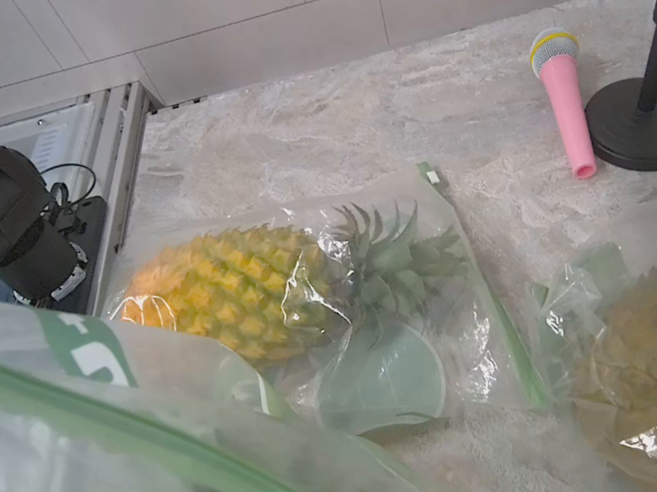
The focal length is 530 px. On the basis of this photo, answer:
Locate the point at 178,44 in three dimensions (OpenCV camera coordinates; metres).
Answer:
(-0.198, -0.257, 0.764)

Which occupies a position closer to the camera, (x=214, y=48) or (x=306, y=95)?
(x=306, y=95)

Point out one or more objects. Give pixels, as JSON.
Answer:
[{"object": "green zip strip", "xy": [167, 437]}]

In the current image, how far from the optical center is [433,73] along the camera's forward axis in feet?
2.08

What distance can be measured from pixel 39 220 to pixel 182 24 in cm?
33.4

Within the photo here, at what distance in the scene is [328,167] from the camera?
58.7 centimetres

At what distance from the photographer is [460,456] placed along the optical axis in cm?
37.3

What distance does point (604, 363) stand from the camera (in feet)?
0.92

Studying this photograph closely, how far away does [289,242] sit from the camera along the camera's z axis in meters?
0.41

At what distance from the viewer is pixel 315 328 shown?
38.5 cm

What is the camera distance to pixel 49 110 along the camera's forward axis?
31.68 inches

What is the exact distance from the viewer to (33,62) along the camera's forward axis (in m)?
0.78

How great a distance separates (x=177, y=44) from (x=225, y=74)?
71 millimetres

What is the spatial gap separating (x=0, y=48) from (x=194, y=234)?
400 mm

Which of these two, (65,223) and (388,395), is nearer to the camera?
(388,395)

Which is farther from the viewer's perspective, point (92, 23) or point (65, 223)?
point (92, 23)

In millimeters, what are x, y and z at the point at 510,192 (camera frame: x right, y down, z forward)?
(181, -49, 498)

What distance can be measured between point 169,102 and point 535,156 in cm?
55.1
